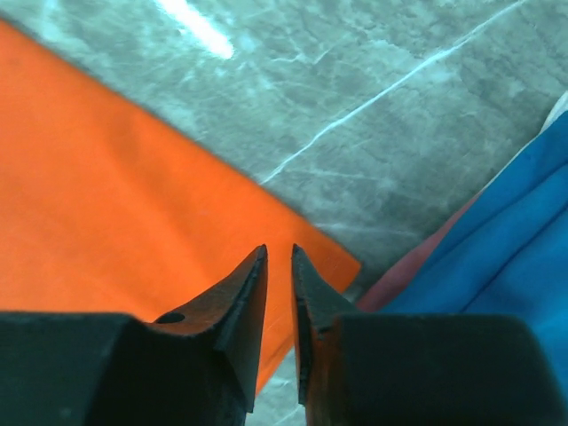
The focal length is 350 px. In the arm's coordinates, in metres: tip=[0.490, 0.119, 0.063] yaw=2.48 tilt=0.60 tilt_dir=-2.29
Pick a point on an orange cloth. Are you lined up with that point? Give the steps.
Orange cloth: pixel (125, 219)
Where the gripper would land if lowered vertically: (279, 224)
Offset right in the image ~ -0.082 m
Offset up in the image ~ 0.003 m
Image right, in the arm's axes = (cos(yaw), sin(yaw)) = (cos(2.48), sin(2.48)) = (-0.789, 0.614)
Image up, in the arm's axes = (-sin(yaw), cos(yaw)) = (-0.614, -0.789)
Move = offset right * image right + offset up * image up = -0.082 * (-0.789, 0.614) + 0.003 * (-0.614, -0.789) = (0.063, -0.053) m
Goal = tip + move = (0.490, 0.119) + (0.063, -0.053) = (0.553, 0.066) m
Length of the move = sqrt(0.063**2 + (-0.053)**2) = 0.082 m
Lined up (within 0.02 m)? 0.082 >= 0.02, so no
